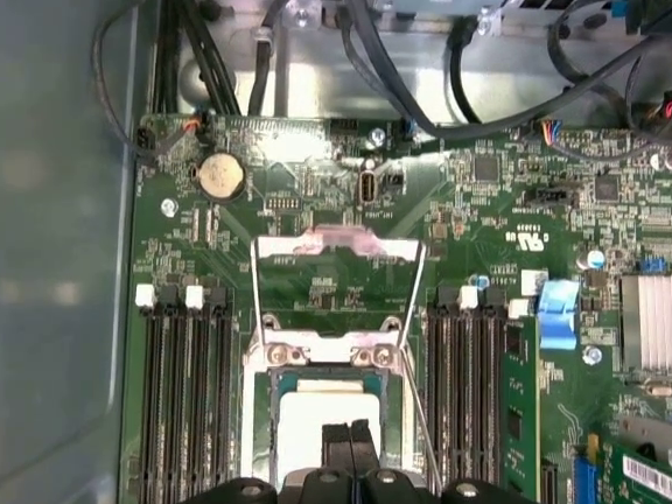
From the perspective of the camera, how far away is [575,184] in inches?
8.70

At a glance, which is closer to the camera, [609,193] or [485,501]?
[485,501]

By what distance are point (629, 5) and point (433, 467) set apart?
204 millimetres

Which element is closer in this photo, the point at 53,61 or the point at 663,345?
the point at 53,61

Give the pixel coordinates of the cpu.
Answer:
[313,419]

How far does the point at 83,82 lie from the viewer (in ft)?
0.538

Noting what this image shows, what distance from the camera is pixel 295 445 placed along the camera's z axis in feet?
0.634

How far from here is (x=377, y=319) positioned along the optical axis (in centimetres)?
20.9

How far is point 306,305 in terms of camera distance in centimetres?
20.8

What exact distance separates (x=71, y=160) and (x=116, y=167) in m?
0.036

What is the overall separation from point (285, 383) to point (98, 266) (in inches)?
3.54

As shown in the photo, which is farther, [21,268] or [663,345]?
[663,345]

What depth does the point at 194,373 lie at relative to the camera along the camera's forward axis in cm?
19.8

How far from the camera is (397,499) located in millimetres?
97

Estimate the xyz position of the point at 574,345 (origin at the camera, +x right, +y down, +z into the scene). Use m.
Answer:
(0.106, 0.042, 0.208)

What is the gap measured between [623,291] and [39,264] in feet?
0.779

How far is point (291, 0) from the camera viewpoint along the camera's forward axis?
22.7 cm

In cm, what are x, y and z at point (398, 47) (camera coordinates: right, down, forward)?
(3.2, -10.5, 23.7)
